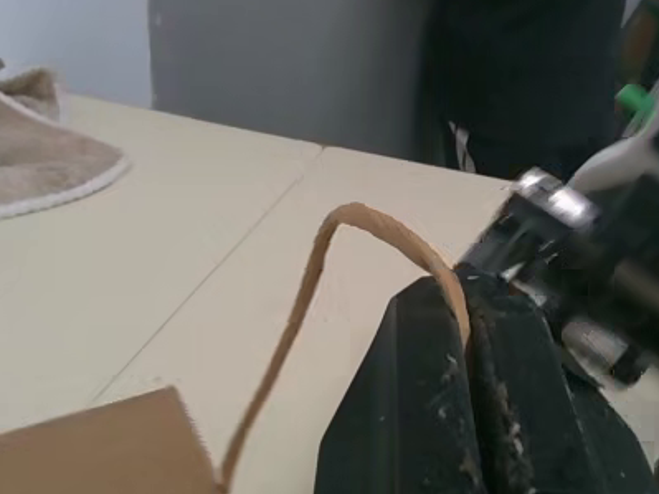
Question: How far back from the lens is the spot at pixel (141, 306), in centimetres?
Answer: ~44.2 centimetres

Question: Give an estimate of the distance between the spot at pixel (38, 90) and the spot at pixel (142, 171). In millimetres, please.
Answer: ~160 millimetres

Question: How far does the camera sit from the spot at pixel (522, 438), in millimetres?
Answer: ~59 millimetres

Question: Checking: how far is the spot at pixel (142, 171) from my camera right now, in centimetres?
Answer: ~61.5 centimetres

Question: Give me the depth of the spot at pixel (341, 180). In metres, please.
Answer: ~0.630 metres

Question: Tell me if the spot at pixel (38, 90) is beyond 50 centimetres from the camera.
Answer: Yes

